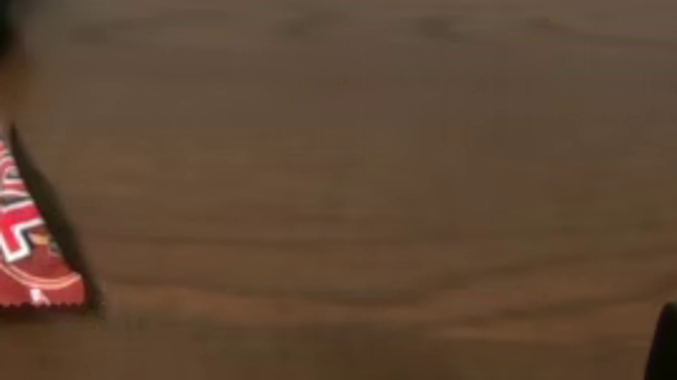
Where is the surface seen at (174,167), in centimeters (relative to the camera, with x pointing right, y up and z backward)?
(-8.2, 1.1, -40.1)

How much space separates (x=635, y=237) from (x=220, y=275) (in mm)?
184

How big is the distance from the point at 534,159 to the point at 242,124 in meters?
0.15

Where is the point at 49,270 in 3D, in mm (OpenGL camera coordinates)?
(-109, -31, -301)

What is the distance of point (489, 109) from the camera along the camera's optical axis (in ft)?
1.51

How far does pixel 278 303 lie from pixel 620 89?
10.22 inches

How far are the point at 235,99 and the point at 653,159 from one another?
217 millimetres

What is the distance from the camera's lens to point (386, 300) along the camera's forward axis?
0.34 m

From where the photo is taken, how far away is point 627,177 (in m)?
0.42

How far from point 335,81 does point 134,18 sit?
0.489 ft

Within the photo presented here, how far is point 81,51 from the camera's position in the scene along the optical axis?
1.588 feet

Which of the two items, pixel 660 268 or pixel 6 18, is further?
pixel 6 18

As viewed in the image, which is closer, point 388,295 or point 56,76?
point 388,295

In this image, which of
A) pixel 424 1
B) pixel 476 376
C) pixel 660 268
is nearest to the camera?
pixel 476 376

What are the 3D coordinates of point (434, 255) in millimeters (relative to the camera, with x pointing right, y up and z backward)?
(39, -27, -366)

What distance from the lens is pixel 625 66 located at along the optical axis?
0.51 meters

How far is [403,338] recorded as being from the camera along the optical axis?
328mm

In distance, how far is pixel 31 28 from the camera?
50.4 centimetres

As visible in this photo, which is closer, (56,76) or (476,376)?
(476,376)

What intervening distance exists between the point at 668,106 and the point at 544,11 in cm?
12.1

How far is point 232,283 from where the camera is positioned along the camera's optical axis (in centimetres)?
34.2

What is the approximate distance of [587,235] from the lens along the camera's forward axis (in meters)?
0.39

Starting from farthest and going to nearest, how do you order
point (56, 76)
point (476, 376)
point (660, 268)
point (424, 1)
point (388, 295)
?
point (424, 1) → point (56, 76) → point (660, 268) → point (388, 295) → point (476, 376)
